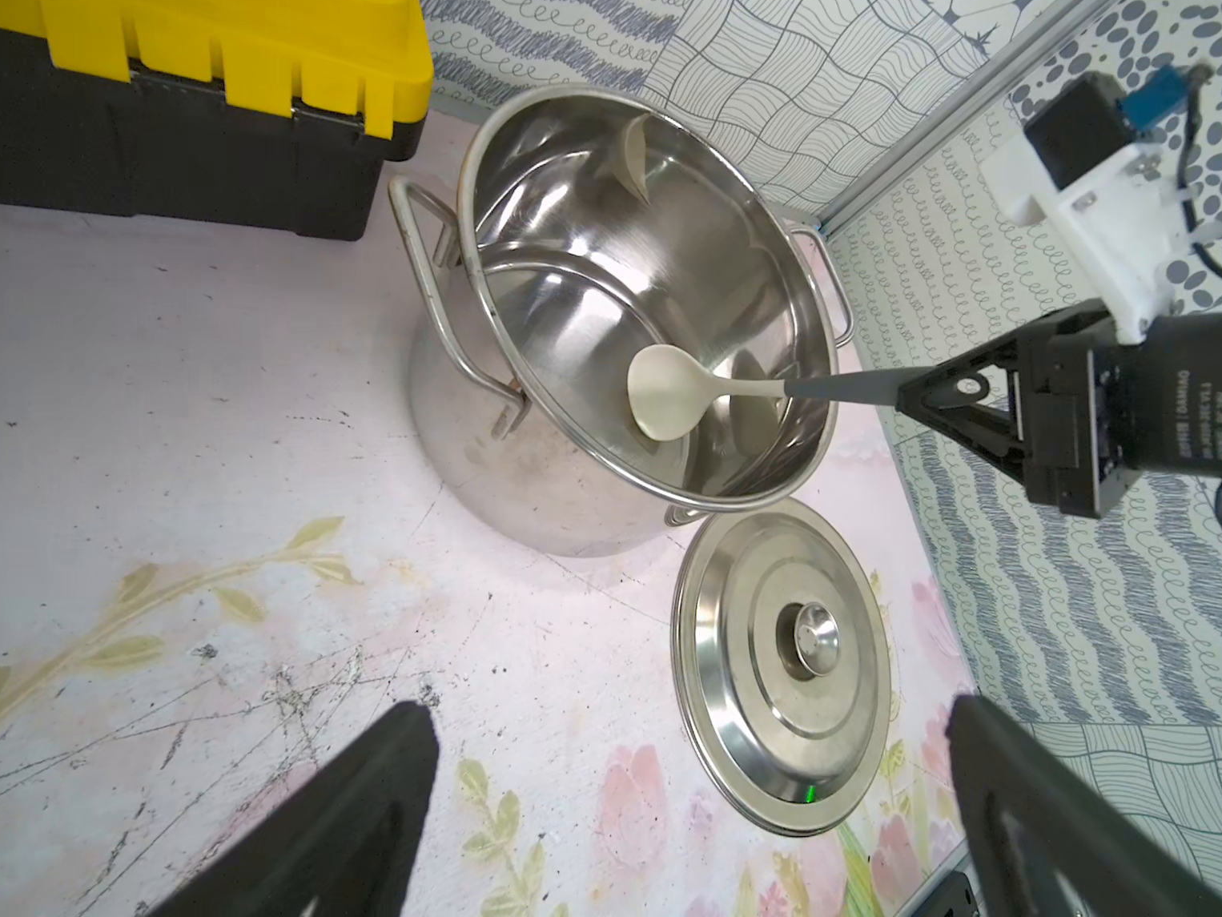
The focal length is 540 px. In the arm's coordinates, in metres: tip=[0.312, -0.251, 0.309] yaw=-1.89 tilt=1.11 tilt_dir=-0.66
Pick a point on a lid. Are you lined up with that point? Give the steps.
Lid: at (783, 685)
Where the gripper would land if lowered straight down: (402, 753)
Offset right in the picture: about 0.282 m
Offset up in the picture: about 0.048 m
Picture right, in the arm's axes = (cos(yaw), sin(yaw)) = (cos(-1.89), sin(-1.89)) = (-0.314, -0.949)
Picture up, in the arm's axes = (-sin(yaw), cos(yaw)) = (0.949, -0.314)
Move = offset right * picture right + offset up * picture up = 0.282 * (-0.314, -0.949) + 0.048 * (0.949, -0.314) = (-0.043, -0.283) m
Goal = tip + move = (0.312, -0.251) + (-0.043, -0.283) = (0.269, -0.534) m
Length of the move = sqrt((-0.043)^2 + (-0.283)^2) = 0.286 m
Lined up (within 0.02 m)? 0.286 >= 0.02, so no
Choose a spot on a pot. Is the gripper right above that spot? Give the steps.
Pot: at (613, 244)
Where the gripper would land if lowered straight down: (402, 753)
Offset right in the picture: about 0.068 m
Offset up in the picture: about 0.357 m
Picture right, in the arm's axes = (cos(yaw), sin(yaw)) = (cos(-1.89), sin(-1.89)) = (-0.314, -0.949)
Picture up, in the arm's axes = (-sin(yaw), cos(yaw)) = (0.949, -0.314)
Move = offset right * picture right + offset up * picture up = 0.068 * (-0.314, -0.949) + 0.357 * (0.949, -0.314) = (0.317, -0.177) m
Goal = tip + move = (0.312, -0.251) + (0.317, -0.177) = (0.629, -0.428) m
Length of the move = sqrt(0.317^2 + (-0.177)^2) = 0.363 m
Lined up (within 0.02 m)? 0.363 >= 0.02, so no
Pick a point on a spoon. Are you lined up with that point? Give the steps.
Spoon: at (671, 388)
Where the gripper would land if lowered straight down: (402, 753)
Offset right in the picture: about 0.142 m
Offset up in the picture: about 0.256 m
Picture right, in the arm's axes = (cos(yaw), sin(yaw)) = (cos(-1.89), sin(-1.89)) = (-0.314, -0.949)
Picture up, in the arm's axes = (-sin(yaw), cos(yaw)) = (0.949, -0.314)
Move = offset right * picture right + offset up * picture up = 0.142 * (-0.314, -0.949) + 0.256 * (0.949, -0.314) = (0.198, -0.215) m
Goal = tip + move = (0.312, -0.251) + (0.198, -0.215) = (0.510, -0.466) m
Length of the move = sqrt(0.198^2 + (-0.215)^2) = 0.292 m
Lined up (within 0.02 m)? 0.292 >= 0.02, so no
